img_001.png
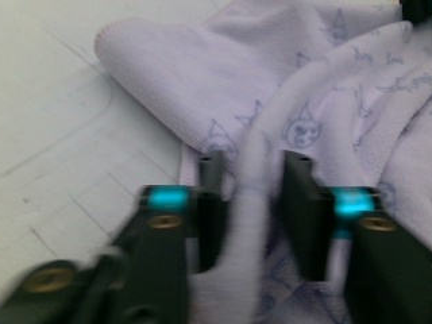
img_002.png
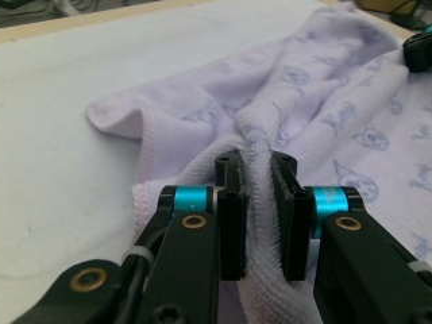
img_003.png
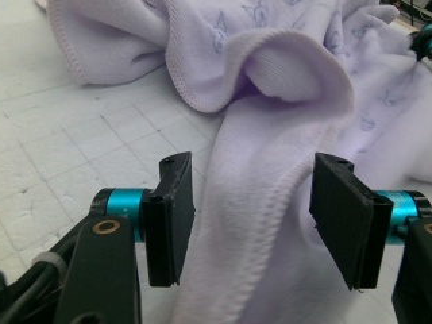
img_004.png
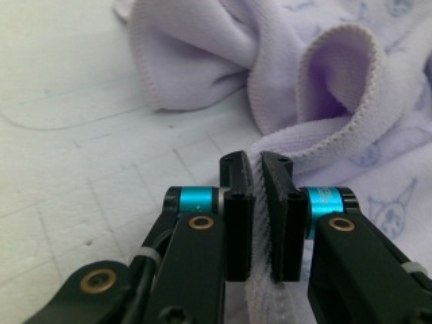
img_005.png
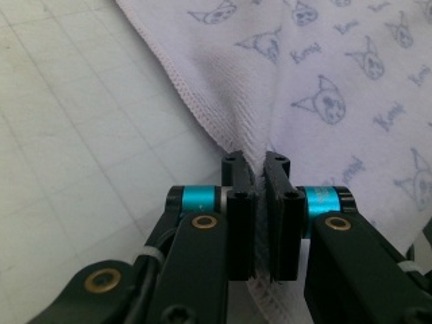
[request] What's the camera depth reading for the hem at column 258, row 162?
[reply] The hem at column 258, row 162 is at a depth of 0.098 meters.
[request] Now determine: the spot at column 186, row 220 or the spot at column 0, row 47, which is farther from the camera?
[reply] In terms of distance to the camera, between the spot at column 186, row 220 and the spot at column 0, row 47 the larger belongs to the spot at column 0, row 47.
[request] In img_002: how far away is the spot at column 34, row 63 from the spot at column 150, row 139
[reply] From the spot at column 150, row 139 to the spot at column 34, row 63 it is 0.163 meters.
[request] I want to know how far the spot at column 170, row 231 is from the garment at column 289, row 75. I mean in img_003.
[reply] The garment at column 289, row 75 lies at a distance from the spot at column 170, row 231 of about 0.116 meters.
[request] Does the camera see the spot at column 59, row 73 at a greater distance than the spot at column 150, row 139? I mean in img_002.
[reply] yes
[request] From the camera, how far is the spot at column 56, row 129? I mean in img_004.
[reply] Looking through the camera, the spot at column 56, row 129 is about 0.135 meters away.
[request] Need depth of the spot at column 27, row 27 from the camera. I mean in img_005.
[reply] Measured from the camera, the spot at column 27, row 27 is 0.144 meters away.
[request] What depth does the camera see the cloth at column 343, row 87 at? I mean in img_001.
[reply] The cloth at column 343, row 87 appears at a camera distance of 0.177 meters.
